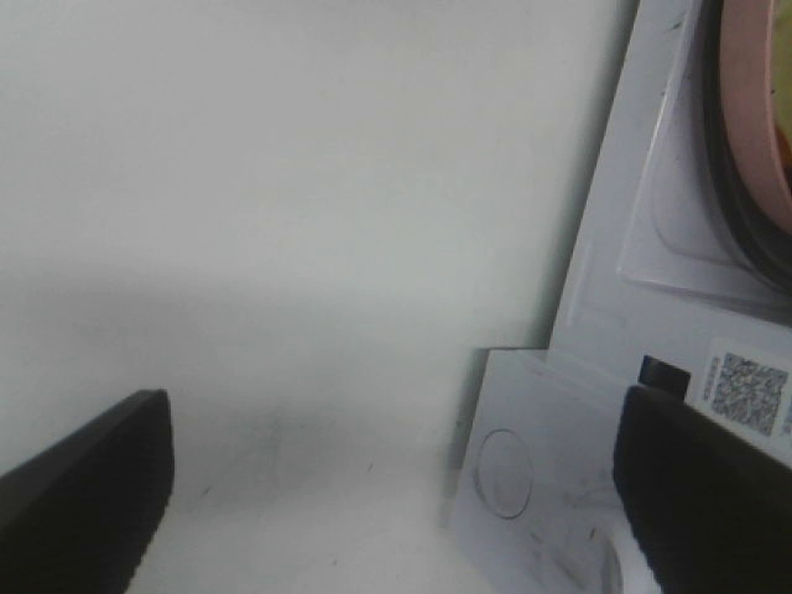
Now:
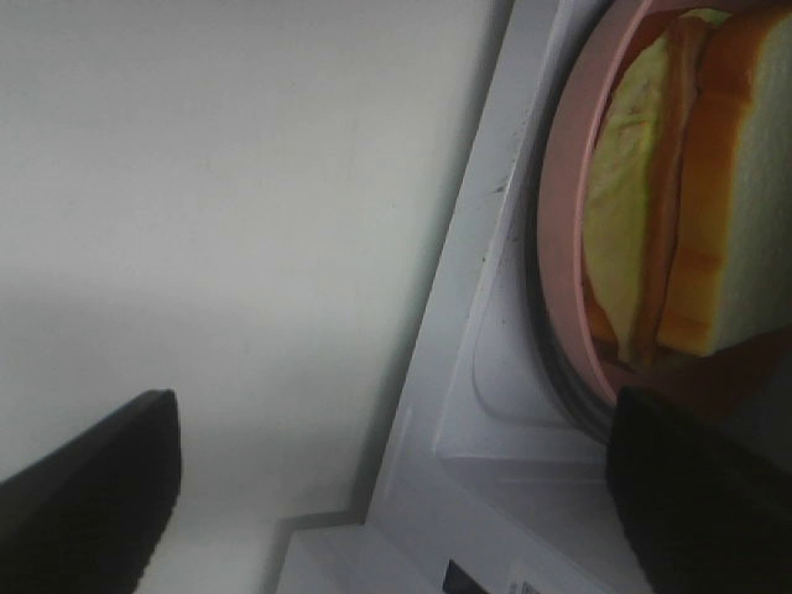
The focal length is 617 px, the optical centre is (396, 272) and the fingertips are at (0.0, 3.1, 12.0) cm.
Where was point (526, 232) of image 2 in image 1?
[704, 63]
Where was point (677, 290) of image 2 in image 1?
out of view
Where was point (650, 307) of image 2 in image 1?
out of view
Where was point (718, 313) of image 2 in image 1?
out of view
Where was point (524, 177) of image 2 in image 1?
[702, 10]
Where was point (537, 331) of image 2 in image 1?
[711, 169]
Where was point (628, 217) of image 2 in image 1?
out of view
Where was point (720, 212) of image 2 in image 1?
out of view
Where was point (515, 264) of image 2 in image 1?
[688, 102]
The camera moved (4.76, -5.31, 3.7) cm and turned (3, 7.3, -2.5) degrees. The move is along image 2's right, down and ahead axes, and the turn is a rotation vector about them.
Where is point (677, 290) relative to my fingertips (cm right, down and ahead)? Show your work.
Same point in image 1: out of view, so can't triangulate
Estimated depth ≈ 26.3 cm
Right of the camera = (x − centre x) × depth / focal length = (677 − 396) × 26.3 / 617 = 12.0 cm
Down from the camera = (y − centre y) × depth / focal length = (290 − 272) × 26.3 / 617 = 0.8 cm
Offset = (right, down, depth) − fingertips = (12.0, 0.8, 26.3) − (0.0, 3.1, 12.0) = (12.0, -2.3, 14.3) cm
Would the fingertips close on that exact spot? no
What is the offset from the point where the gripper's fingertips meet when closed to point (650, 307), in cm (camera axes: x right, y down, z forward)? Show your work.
Same point in image 1: out of view, so can't triangulate
Estimated depth ≈ 26.9 cm
Right of the camera = (x − centre x) × depth / focal length = (650 − 396) × 26.9 / 617 = 11.1 cm
Down from the camera = (y − centre y) × depth / focal length = (307 − 272) × 26.9 / 617 = 1.5 cm
Offset = (right, down, depth) − fingertips = (11.1, 1.5, 26.9) − (0.0, 3.1, 12.0) = (11.1, -1.6, 14.9) cm
Would the fingertips close on that exact spot? no
